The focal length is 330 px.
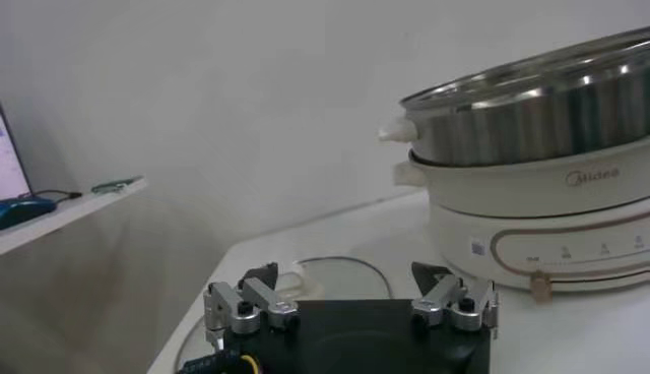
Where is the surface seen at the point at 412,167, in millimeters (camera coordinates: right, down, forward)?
(106, -29, 418)

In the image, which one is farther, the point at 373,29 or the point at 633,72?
the point at 373,29

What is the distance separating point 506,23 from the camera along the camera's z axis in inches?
25.70

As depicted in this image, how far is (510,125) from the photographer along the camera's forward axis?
0.951 ft

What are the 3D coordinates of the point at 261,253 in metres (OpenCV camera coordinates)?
(-0.134, 0.127, 0.670)

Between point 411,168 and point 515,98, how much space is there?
157 millimetres

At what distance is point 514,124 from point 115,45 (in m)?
0.738

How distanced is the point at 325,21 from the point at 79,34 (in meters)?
0.490

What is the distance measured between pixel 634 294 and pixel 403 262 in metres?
0.249

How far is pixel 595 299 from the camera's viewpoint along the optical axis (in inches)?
12.54

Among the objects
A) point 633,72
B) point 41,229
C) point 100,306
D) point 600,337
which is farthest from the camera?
point 100,306

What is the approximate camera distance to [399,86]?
68.8 centimetres

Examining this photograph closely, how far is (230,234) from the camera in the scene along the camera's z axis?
778mm

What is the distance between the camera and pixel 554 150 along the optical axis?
28.2 centimetres

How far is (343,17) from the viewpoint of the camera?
0.652m

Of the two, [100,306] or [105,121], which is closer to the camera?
[105,121]

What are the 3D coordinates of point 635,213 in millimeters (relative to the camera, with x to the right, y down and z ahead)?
(267, 21, 288)

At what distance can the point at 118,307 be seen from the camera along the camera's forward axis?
0.831 metres

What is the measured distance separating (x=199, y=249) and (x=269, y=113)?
1.189 feet

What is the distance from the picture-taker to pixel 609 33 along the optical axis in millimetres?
653

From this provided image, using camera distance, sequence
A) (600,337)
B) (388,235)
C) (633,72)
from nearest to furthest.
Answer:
(633,72) < (600,337) < (388,235)

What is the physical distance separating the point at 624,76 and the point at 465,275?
250 millimetres

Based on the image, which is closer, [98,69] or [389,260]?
[389,260]
